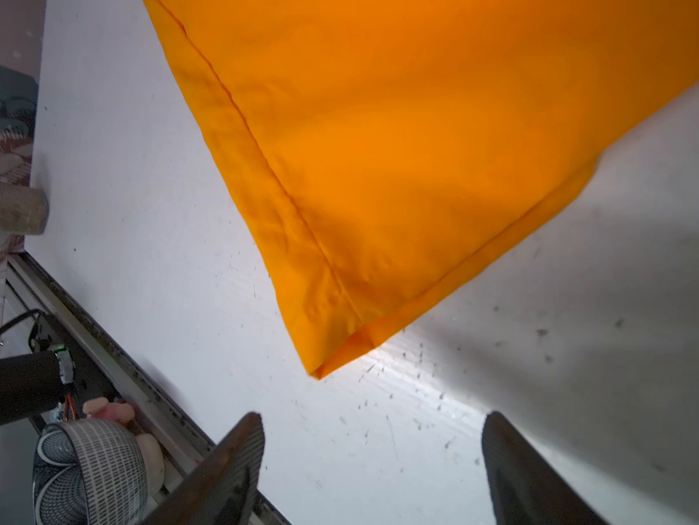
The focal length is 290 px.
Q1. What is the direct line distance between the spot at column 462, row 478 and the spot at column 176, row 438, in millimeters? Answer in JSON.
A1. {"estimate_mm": 244}

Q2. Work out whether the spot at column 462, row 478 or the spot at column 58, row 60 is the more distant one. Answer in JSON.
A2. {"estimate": "spot at column 58, row 60"}

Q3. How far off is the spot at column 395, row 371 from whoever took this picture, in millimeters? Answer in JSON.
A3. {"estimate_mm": 149}

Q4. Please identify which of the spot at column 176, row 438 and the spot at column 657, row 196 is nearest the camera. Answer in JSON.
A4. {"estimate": "spot at column 657, row 196"}

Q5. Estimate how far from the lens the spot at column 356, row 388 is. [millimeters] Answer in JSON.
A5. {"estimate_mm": 162}

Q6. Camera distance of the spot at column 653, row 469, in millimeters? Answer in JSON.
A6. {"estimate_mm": 94}

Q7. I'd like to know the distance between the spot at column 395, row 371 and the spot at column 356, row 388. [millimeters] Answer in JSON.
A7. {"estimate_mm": 27}

